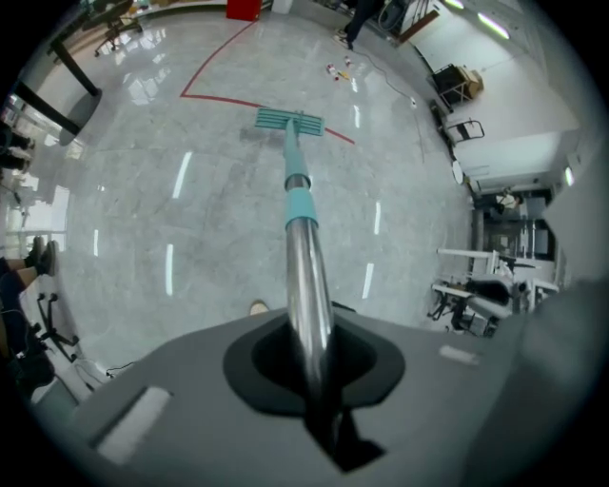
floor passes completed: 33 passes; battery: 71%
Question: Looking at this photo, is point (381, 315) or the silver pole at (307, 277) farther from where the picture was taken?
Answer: Point (381, 315)

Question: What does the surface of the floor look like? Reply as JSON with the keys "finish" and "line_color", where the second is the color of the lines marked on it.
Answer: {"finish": "glossy", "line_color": "red"}

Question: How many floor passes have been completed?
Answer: 33 passes

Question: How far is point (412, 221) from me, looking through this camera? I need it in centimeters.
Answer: Around 113.3 cm

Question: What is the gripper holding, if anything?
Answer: It is holding a long pole with a flat head at the end, like a mop or squeegee.

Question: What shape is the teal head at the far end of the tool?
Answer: It is a long, flat rectangle.

